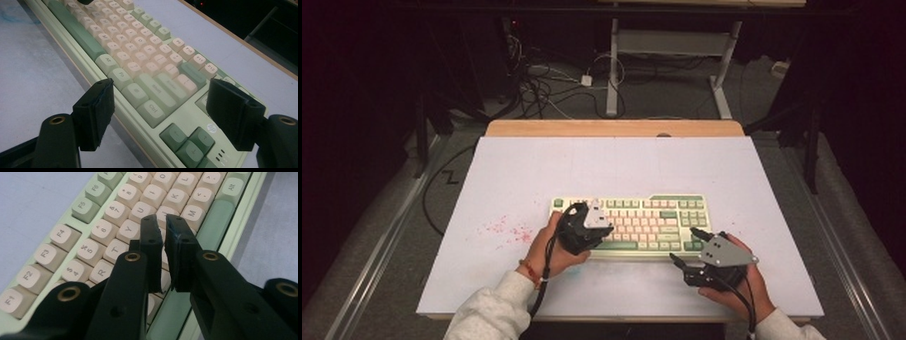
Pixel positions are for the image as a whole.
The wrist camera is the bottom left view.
3 cm wide hole, the letter keys located at (142, 196) pass or not
Return a boolean.
=> True
